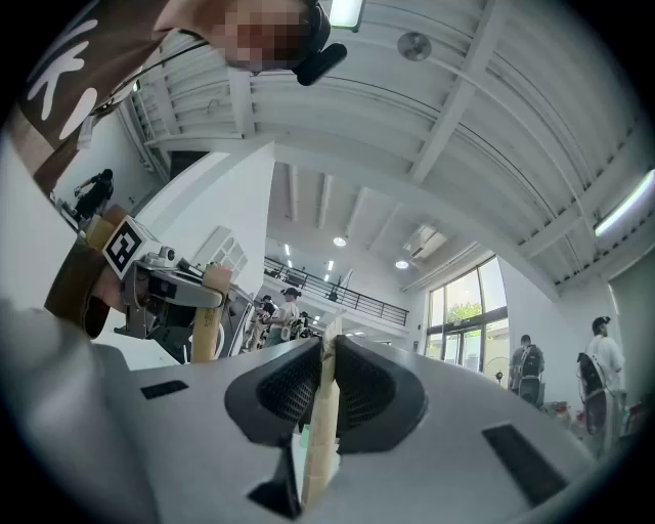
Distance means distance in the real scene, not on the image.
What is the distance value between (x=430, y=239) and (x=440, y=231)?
486 millimetres

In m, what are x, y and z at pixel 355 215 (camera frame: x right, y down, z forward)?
(1.137, -1.908, 6.234)

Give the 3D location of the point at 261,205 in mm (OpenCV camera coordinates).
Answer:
(-1455, -1220, 3102)

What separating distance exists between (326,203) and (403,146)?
547.0 cm

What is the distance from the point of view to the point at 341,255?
7.340m

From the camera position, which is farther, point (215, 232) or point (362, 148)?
point (215, 232)

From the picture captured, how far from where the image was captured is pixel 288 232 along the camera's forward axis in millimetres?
7309

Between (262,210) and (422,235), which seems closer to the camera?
(262,210)

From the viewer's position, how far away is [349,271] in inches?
284.66

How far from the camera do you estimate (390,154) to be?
1297mm

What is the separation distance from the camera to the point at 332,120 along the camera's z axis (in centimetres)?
117.6

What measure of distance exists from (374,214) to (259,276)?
4.814 m

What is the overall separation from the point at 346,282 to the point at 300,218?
3.929 m

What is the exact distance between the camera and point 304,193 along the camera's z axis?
20.954ft

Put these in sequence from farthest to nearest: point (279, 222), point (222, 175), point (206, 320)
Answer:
1. point (279, 222)
2. point (222, 175)
3. point (206, 320)

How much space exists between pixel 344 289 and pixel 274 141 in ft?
20.427

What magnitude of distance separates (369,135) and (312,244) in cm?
620.5

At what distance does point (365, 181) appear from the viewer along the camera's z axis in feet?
4.562

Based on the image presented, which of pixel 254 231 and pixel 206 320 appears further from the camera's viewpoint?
pixel 254 231

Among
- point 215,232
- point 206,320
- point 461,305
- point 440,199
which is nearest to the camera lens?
point 206,320

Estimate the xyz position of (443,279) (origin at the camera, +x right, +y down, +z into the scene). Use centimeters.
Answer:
(468.5, 76.3, 541.0)

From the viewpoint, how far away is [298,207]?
7111 mm

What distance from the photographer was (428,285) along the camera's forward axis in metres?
6.262
